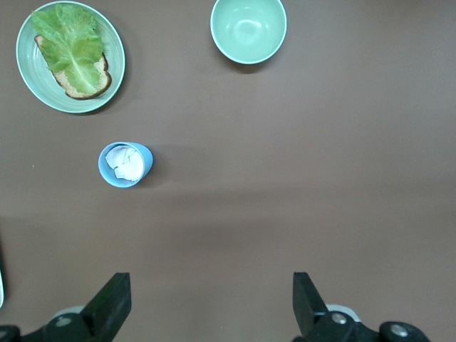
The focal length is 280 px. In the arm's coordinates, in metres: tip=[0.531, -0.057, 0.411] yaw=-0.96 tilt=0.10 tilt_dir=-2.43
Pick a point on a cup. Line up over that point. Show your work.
Cup: at (107, 171)
Where the gripper would land: (223, 166)
Error right in the image ≈ -0.208 m
Error up in the image ≈ 0.008 m
Image right, in the arm's axes = (cos(yaw), sin(yaw)) = (cos(-0.96), sin(-0.96)) = (0.574, -0.819)
Image up, in the arm's axes = (-sin(yaw), cos(yaw)) = (0.819, 0.574)
Move = error right × image right + error up × image up = -0.208 × (0.574, -0.819) + 0.008 × (0.819, 0.574) = (-0.113, 0.175) m
Target = tip + move = (0.531, -0.057) + (-0.113, 0.175) = (0.418, 0.118) m
Length of the move = √((-0.113)² + 0.175²) = 0.208 m
Lined up before the move (within 0.02 m)? 0.208 ≥ 0.02, so no
